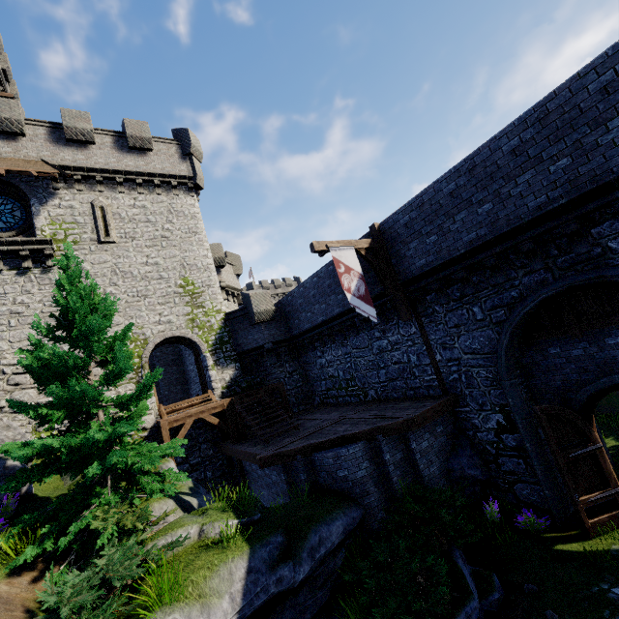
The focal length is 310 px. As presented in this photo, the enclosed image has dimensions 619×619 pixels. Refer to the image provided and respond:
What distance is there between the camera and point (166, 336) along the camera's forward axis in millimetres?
16922

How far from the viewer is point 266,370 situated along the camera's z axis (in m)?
18.8

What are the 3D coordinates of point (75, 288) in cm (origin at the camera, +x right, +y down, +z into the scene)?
(-659, -59, 873)

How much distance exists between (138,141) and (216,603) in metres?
22.1

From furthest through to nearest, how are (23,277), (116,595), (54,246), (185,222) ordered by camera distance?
(185,222) > (54,246) > (23,277) > (116,595)

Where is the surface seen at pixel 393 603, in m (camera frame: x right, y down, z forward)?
(1.67, 5.86, 6.18)

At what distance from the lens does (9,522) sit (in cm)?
795

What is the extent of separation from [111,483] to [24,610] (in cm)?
258

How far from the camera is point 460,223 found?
378 inches

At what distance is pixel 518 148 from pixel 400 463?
31.7ft

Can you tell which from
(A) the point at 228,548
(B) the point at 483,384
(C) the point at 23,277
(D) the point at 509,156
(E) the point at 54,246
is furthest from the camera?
(E) the point at 54,246

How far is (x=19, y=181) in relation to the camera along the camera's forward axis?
1568 centimetres

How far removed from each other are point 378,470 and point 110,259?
1665 cm

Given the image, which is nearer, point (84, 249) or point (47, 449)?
point (47, 449)

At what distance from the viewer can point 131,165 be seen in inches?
727

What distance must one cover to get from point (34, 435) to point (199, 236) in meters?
12.8

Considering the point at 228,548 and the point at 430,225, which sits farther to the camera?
the point at 430,225

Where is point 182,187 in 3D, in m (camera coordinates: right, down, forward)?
(-8.29, -7.97, 20.17)

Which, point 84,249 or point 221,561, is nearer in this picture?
point 221,561

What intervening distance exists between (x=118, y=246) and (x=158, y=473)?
1353 centimetres

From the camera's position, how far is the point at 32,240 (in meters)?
14.8

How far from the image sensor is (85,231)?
16562 millimetres

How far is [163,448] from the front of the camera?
30.1 feet
